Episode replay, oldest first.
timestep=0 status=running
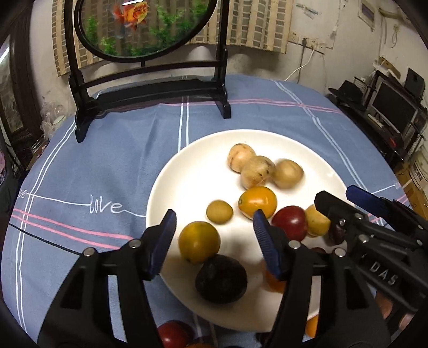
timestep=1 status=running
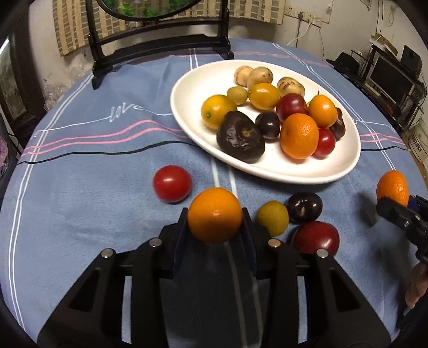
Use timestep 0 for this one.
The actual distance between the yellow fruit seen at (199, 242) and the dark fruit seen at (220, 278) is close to 3.5 cm.
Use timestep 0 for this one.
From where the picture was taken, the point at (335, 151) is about 26.9 cm away.
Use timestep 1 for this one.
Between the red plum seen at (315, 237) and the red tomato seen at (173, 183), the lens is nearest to the red plum.
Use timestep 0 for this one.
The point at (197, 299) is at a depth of 10.5 cm.
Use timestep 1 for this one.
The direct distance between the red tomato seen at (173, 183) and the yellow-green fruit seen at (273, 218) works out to 7.8 cm.
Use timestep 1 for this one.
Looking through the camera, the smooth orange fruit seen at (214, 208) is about 9.8 cm away.
